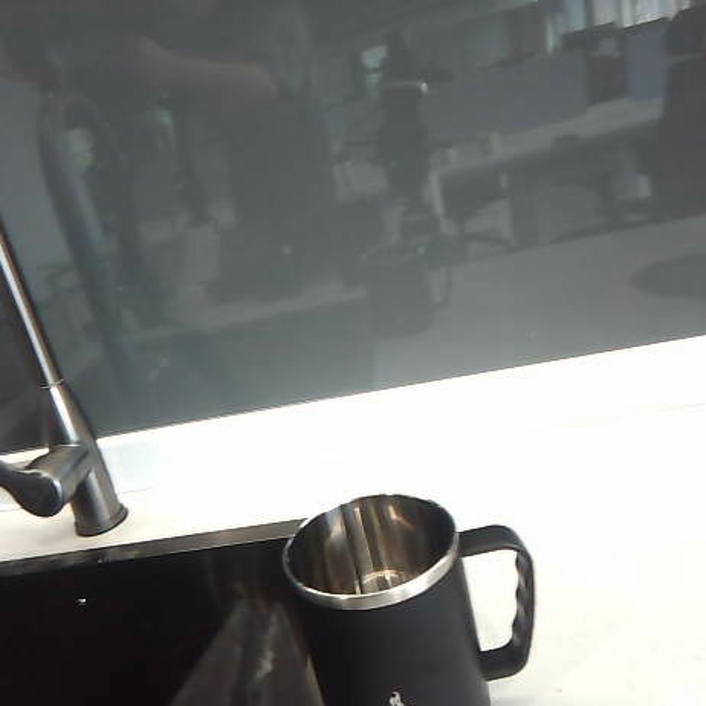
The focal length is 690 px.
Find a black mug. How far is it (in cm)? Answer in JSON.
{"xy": [373, 566], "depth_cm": 36.4}
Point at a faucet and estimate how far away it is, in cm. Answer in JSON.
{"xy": [71, 474], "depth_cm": 58.8}
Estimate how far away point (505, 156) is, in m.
0.58
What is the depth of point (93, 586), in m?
0.56
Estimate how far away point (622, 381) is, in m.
0.61
